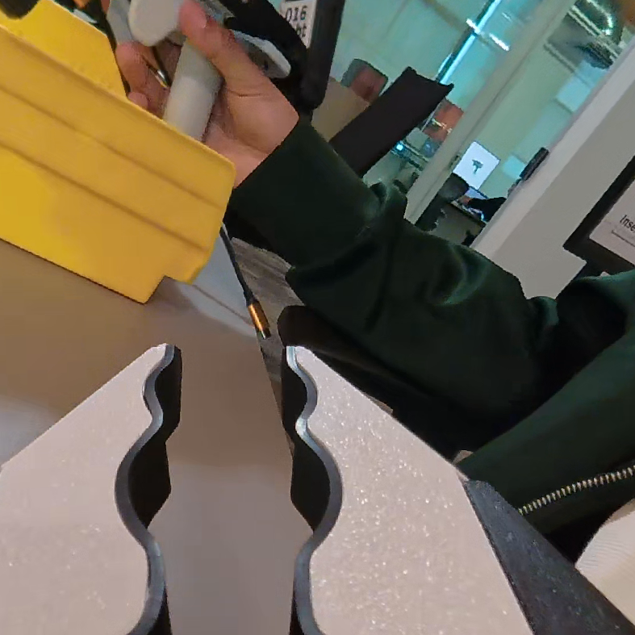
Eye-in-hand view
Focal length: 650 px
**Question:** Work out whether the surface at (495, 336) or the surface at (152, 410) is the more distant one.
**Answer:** surface at (495, 336)

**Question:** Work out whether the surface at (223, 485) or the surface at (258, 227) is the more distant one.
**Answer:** surface at (258, 227)

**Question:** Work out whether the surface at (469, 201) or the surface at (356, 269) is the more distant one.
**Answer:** surface at (469, 201)

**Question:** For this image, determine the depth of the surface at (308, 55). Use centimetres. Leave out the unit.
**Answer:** 47.3

